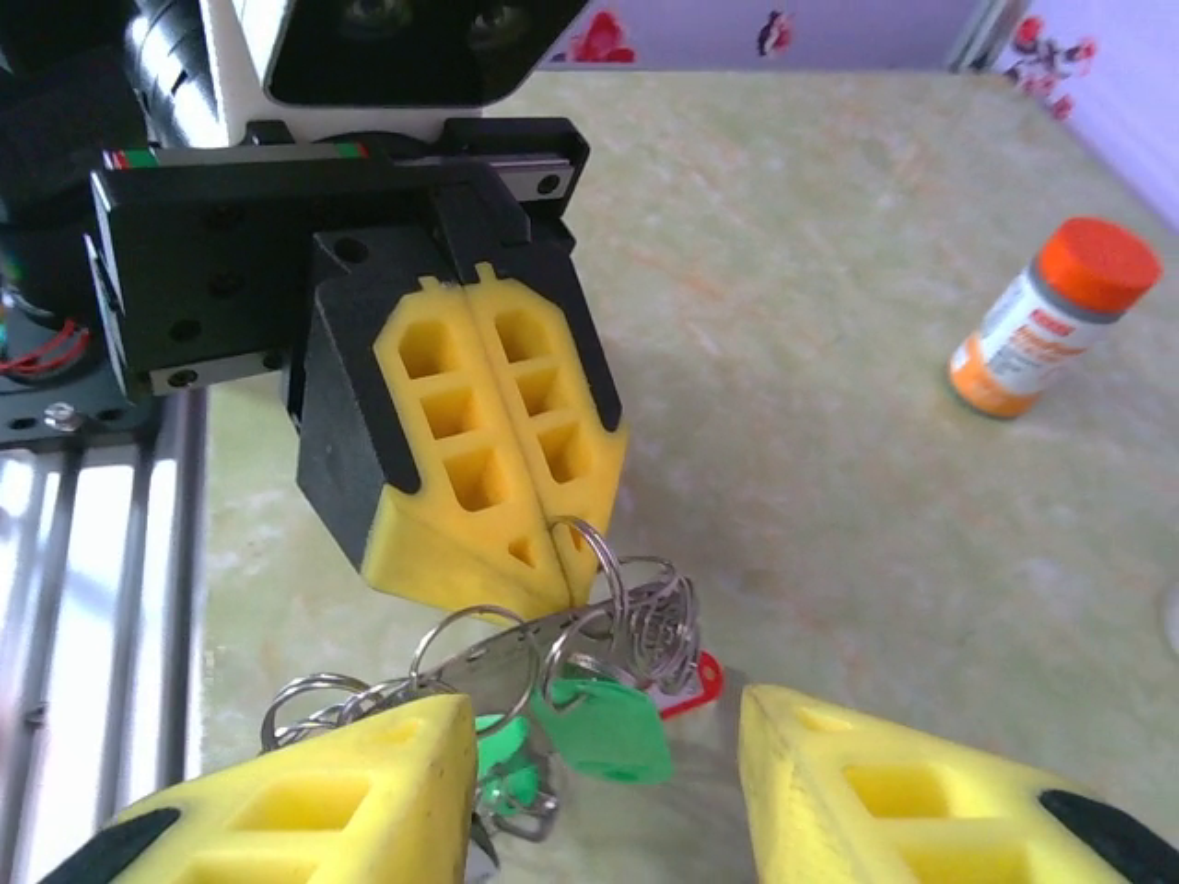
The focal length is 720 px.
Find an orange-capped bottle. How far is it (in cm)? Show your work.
Location: (1095, 267)
Edges: (1014, 281), (1084, 351)
Apparent span = √((1084 - 1014)² + (351 - 281)²) = 99 px
Physical span ≈ 5.1 cm
Distance from the camera = focal length × physical span / apparent span = 720 × 5.1 / 99 = 37.1 cm
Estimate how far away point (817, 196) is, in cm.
52.9
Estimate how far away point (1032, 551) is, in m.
0.374
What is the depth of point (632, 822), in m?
0.274
